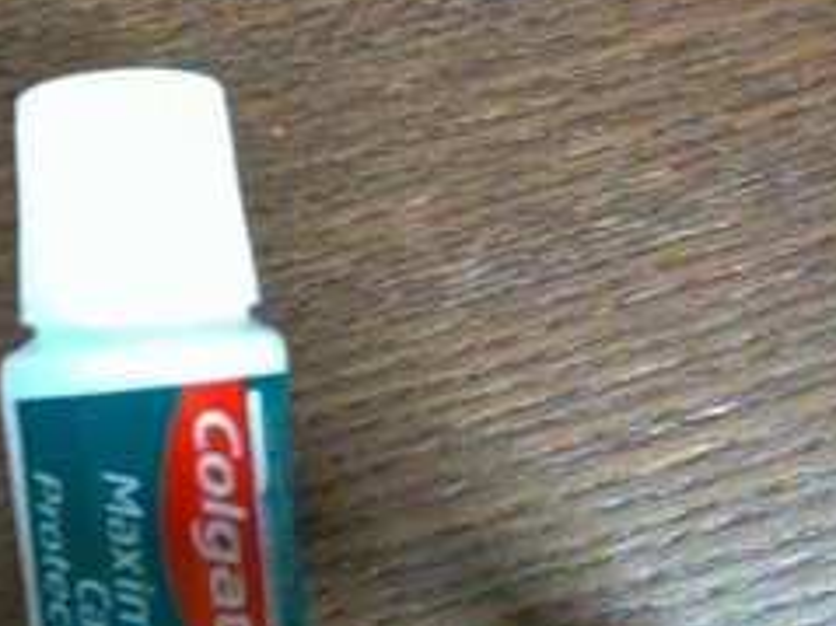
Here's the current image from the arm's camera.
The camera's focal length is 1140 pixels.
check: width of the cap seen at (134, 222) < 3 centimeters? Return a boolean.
True
